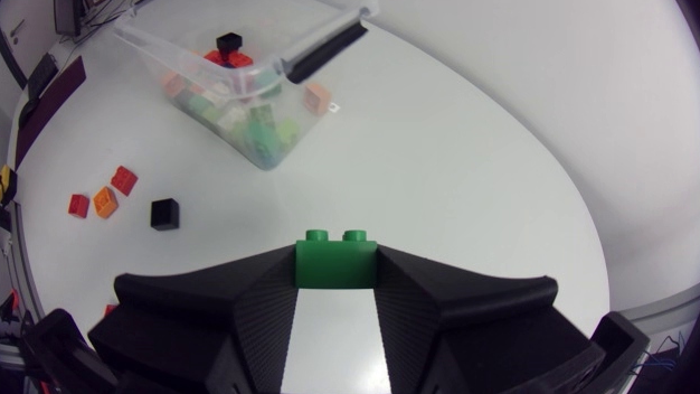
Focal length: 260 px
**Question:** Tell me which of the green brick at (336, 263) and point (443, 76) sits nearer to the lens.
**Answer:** The green brick at (336, 263), I think.

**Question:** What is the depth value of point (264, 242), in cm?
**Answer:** 26.4 cm.

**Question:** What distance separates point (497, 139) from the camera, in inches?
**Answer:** Point (497, 139) sits about 15.0 in away.

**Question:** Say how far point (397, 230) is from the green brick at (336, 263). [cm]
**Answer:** ~20.9 cm

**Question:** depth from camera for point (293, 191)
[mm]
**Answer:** Around 292 mm.

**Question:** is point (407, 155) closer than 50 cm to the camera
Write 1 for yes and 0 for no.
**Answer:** 1

